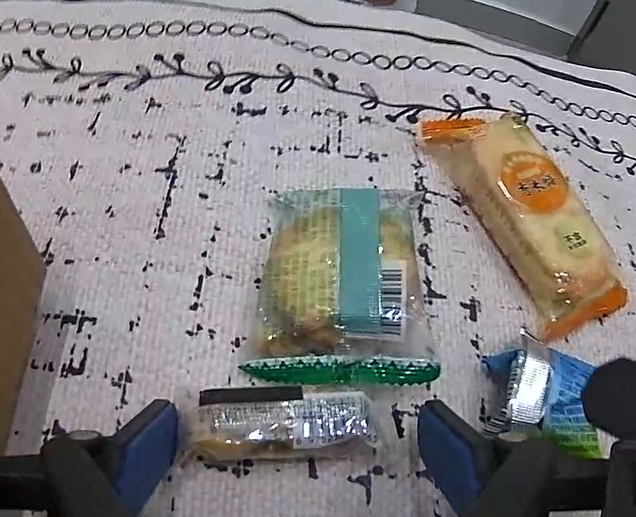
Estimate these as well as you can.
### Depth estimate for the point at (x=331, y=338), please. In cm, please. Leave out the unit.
15.8

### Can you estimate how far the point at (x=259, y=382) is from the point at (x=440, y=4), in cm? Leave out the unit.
119.5

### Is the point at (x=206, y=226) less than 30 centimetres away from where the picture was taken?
Yes

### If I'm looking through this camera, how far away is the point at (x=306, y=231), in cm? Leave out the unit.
17.2

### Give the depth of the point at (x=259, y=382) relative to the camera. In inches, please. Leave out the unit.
6.4

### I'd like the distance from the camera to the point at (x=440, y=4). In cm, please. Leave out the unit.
113.8

